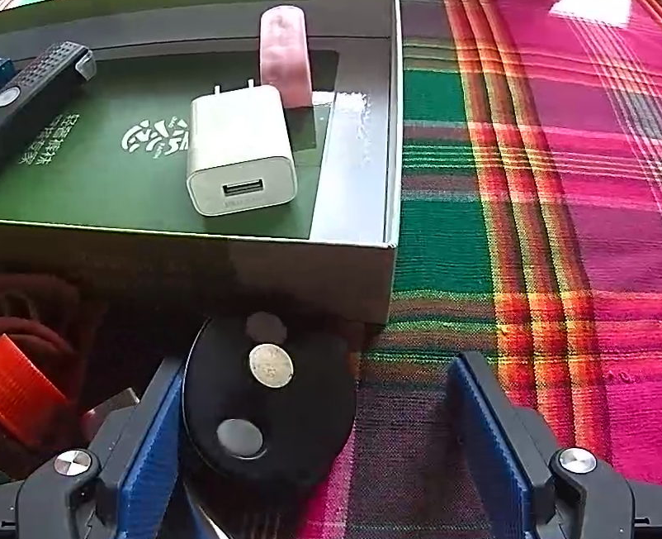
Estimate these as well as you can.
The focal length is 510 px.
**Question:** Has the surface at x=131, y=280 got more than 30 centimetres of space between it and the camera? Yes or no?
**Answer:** No.

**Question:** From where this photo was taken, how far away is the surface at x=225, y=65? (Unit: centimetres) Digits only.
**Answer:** 21.0

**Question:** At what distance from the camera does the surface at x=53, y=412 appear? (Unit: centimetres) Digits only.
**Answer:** 11.0

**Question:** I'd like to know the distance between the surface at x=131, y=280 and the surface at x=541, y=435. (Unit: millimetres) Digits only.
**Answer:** 107

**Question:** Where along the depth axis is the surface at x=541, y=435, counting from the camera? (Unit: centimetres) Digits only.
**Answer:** 8.6

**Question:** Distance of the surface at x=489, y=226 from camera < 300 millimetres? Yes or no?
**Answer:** Yes.

